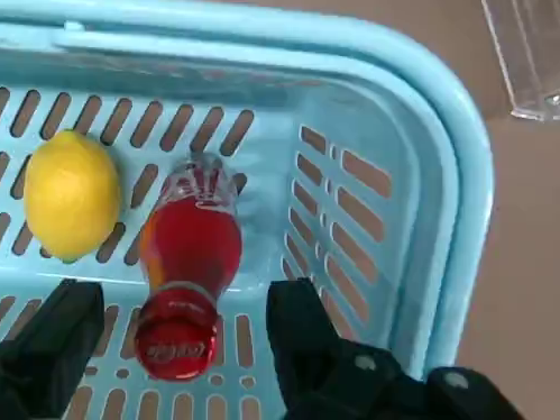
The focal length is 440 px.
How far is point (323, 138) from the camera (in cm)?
25.1
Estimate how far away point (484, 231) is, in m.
0.143
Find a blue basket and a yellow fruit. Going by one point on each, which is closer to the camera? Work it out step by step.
Blue basket: pixel (437, 151), depth ~ 14.0 cm
Yellow fruit: pixel (72, 193), depth ~ 26.4 cm
Compare the depths: 14.0 < 26.4
Answer: blue basket
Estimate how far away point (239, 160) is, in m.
0.318
